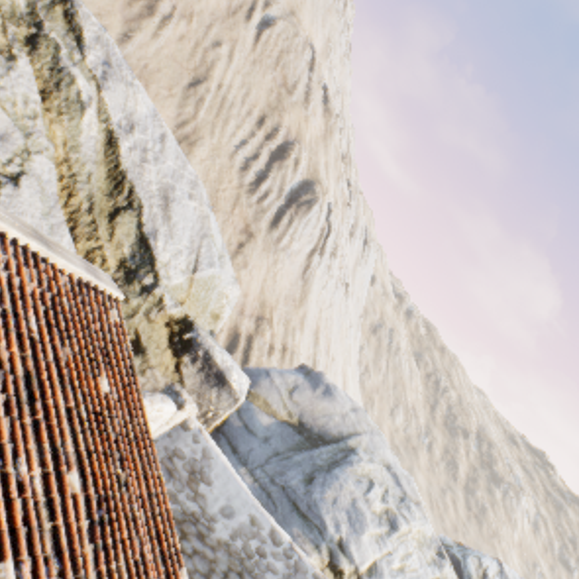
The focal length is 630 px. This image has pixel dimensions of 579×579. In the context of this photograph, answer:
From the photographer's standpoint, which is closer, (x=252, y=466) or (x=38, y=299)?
(x=38, y=299)

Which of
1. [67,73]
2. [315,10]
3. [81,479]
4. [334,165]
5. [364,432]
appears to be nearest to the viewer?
[81,479]

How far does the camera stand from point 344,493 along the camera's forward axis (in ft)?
57.4

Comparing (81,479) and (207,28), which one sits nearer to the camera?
(81,479)

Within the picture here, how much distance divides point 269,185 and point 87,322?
116 ft

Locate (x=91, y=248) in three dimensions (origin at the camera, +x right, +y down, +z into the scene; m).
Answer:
(-4.22, -1.01, 15.05)

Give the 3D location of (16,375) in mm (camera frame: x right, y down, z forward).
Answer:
(-2304, 712, 6187)

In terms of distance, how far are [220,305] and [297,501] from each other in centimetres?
665

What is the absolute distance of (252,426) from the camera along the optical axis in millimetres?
18323

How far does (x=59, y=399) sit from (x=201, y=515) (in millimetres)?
8896

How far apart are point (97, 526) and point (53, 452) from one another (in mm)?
820

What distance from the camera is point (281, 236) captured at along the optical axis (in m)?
42.1

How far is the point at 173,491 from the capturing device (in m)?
14.8

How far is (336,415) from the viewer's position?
2153 centimetres

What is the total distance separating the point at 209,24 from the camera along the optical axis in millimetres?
42548

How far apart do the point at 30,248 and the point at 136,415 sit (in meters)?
2.42

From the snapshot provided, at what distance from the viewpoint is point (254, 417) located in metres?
18.7

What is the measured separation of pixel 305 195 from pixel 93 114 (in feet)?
101

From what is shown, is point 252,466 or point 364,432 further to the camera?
point 364,432

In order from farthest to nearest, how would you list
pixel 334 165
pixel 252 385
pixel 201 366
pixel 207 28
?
pixel 334 165 > pixel 207 28 > pixel 252 385 > pixel 201 366

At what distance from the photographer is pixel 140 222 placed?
15609mm

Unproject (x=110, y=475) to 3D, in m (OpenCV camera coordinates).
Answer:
(-1.73, 1.86, 7.14)

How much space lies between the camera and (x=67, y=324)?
24.6 ft
